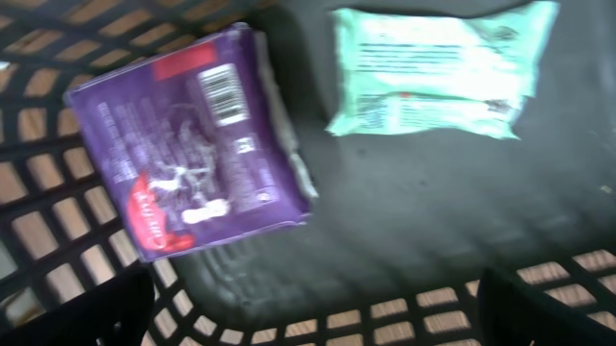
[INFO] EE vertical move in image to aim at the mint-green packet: Up
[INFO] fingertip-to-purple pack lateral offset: 73 millimeters left
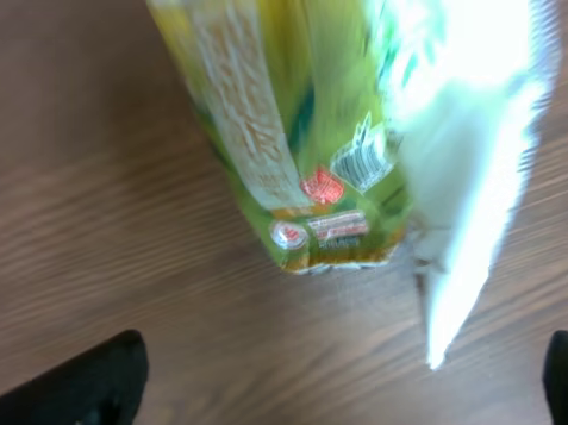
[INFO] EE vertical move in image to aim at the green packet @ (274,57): Up
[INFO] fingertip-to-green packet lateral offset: 18 millimeters left
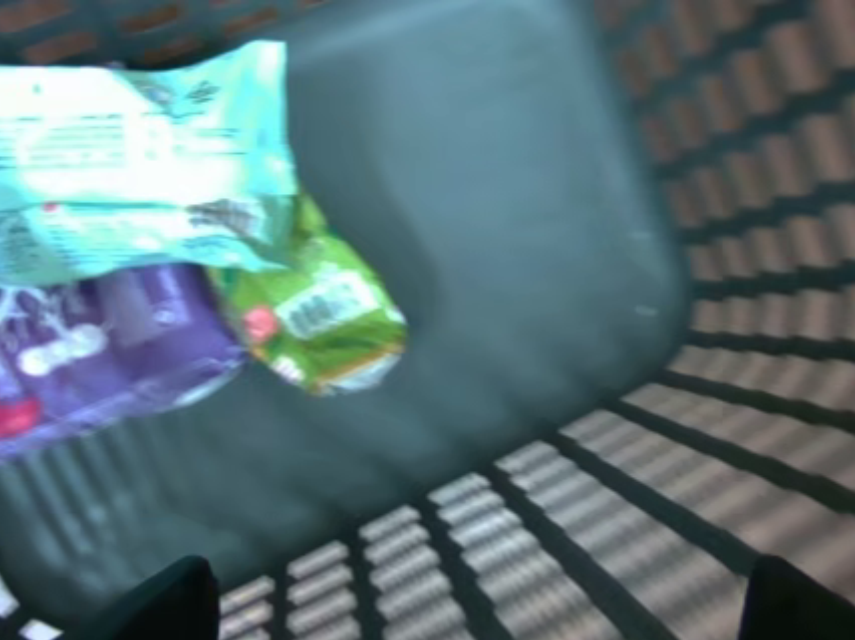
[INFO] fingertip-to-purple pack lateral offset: 169 millimeters left
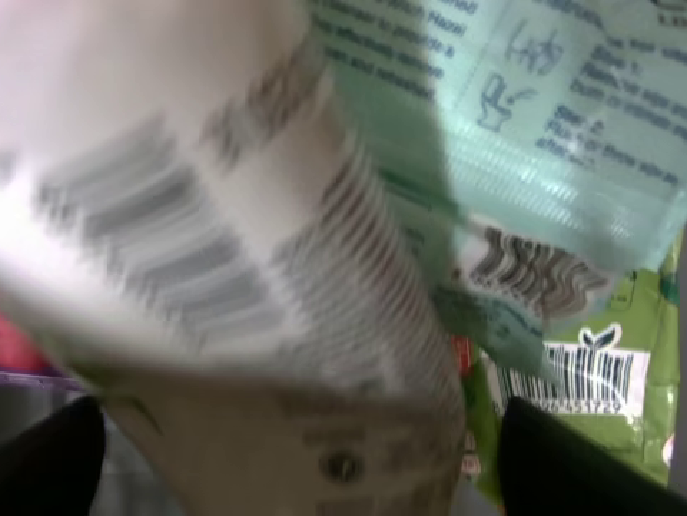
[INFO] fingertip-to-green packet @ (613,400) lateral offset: 80 millimeters right
